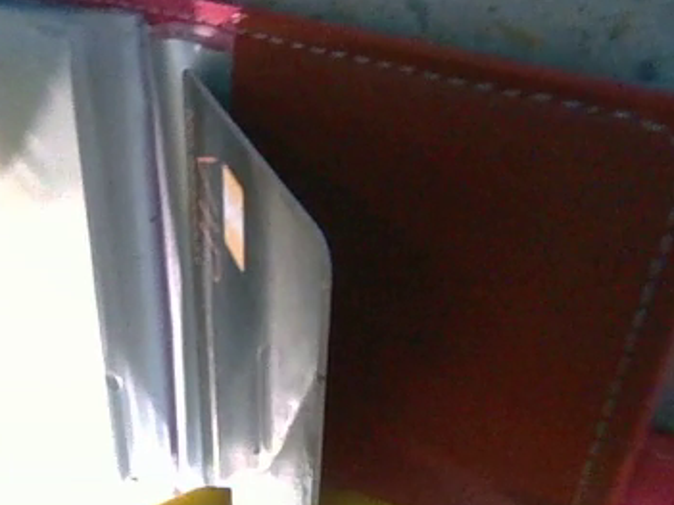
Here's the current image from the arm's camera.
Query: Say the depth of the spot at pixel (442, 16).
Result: 9 cm or so.
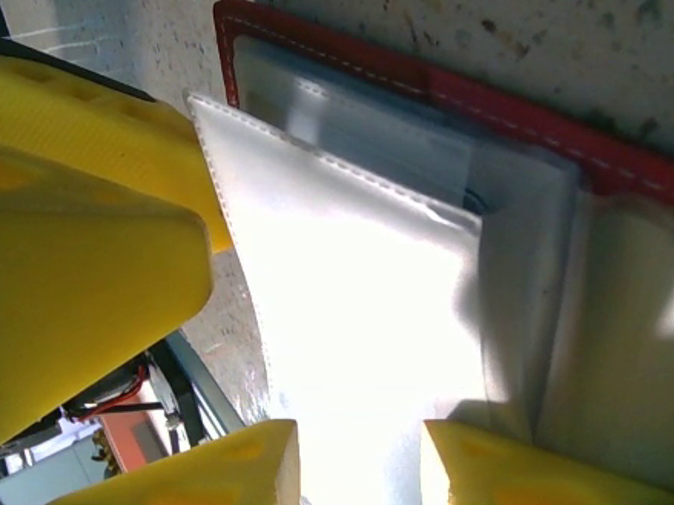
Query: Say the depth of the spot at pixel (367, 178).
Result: 8 cm or so.
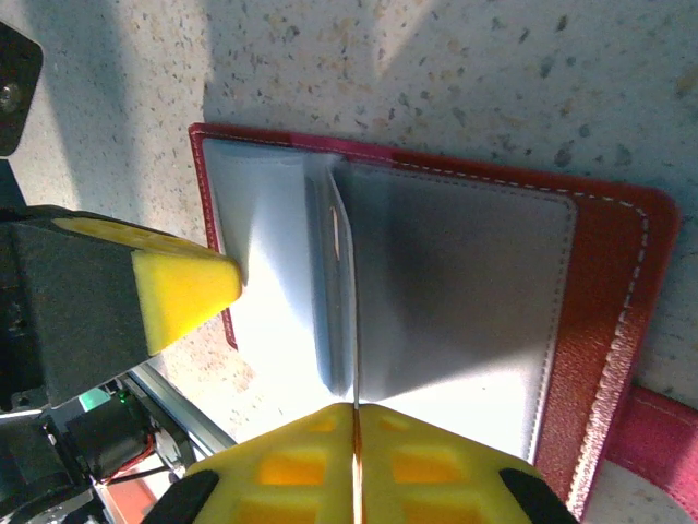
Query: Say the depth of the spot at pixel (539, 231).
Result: 9 cm or so.
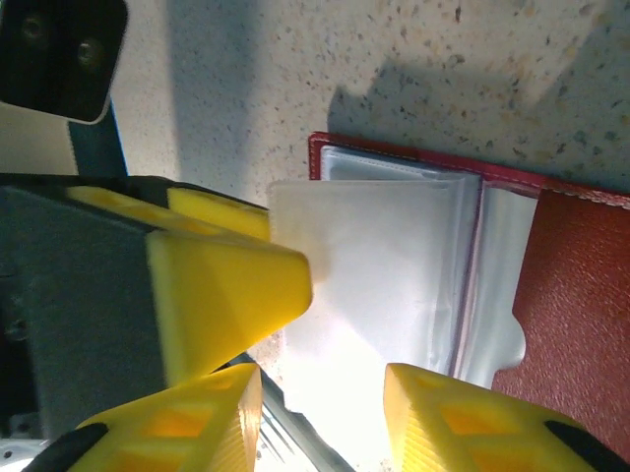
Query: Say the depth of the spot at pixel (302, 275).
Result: 10 cm or so.
